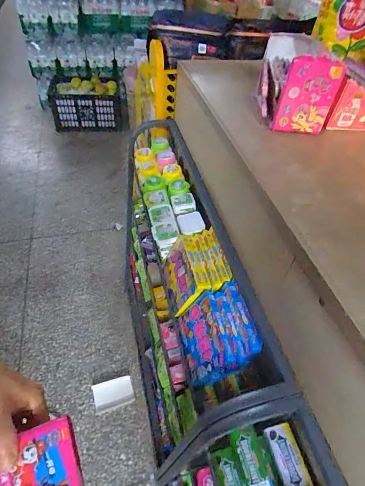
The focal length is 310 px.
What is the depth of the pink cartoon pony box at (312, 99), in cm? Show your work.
Opposite edges: (322, 55), (295, 132)
Real size ≈ 11.0 cm
Size in pixels = √((322 - 295)² + (132 - 55)²) = 82 px
Depth = focal length × real size / size in pixels = 310 × 11.0 / 82 = 41.6 cm
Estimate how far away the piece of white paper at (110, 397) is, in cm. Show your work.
Opposite edges: (94, 400), (133, 388)
Real size ≈ 13.6 cm
Size in pixels = √((133 - 94)² + (400 - 388)²) = 41 px
Depth = focal length × real size / size in pixels = 310 × 13.6 / 41 = 102.8 cm
